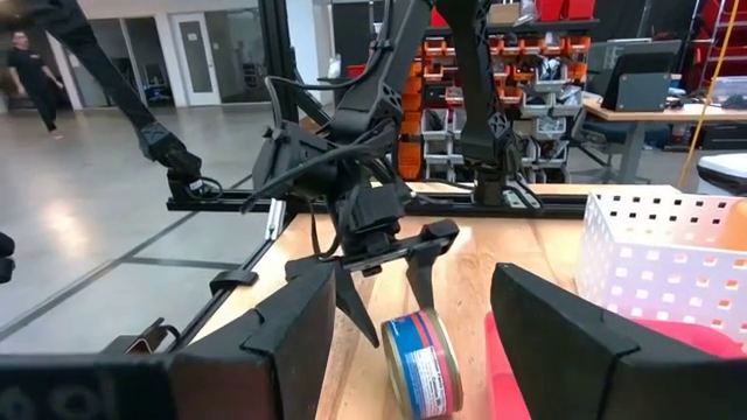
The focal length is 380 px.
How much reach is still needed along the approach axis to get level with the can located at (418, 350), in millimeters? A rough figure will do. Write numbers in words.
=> One hundred twenty millimetres
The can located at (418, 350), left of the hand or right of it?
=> Right
